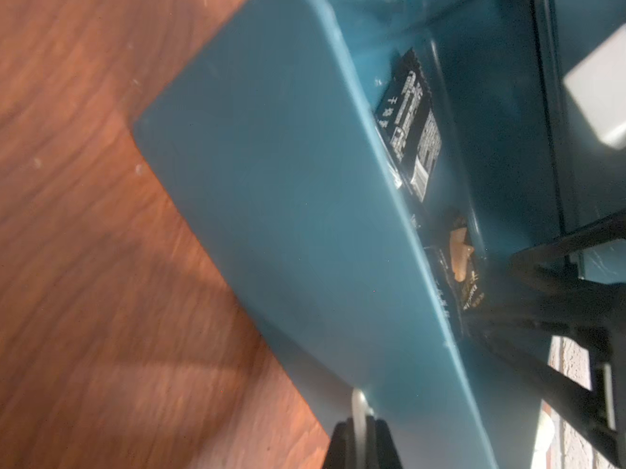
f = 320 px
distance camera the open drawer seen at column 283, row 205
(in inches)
About 2.8 inches from the camera.
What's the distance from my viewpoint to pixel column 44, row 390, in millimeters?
I'd say 76 millimeters.
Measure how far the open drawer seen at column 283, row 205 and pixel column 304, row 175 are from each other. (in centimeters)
Around 1.0 centimeters, point to point.
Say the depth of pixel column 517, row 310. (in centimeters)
Around 15.8 centimeters.
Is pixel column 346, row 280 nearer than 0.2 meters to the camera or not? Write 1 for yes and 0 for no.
1
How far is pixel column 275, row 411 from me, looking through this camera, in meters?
0.110 meters or so.
